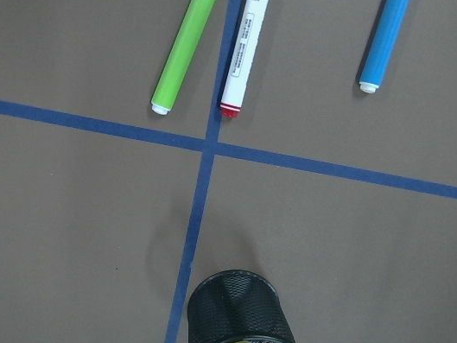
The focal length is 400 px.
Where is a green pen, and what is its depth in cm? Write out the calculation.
Position in the image: (202, 3)
Opposite edges: (175, 42), (194, 49)
Size in pixels = √((194 − 175)² + (49 − 42)²) = 20 px
True size ≈ 1.5 cm
Distance = focal length × true size ÷ size in pixels = 400 × 1.5 ÷ 20 = 30.0 cm
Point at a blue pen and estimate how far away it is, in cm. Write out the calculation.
Position in the image: (371, 79)
Opposite edges: (375, 32), (396, 39)
Size in pixels = √((396 − 375)² + (39 − 32)²) = 22 px
True size ≈ 1.6 cm
Distance = focal length × true size ÷ size in pixels = 400 × 1.6 ÷ 22 = 29.1 cm
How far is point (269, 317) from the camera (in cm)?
29.4
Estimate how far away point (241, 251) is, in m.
0.34
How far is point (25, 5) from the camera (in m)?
0.28
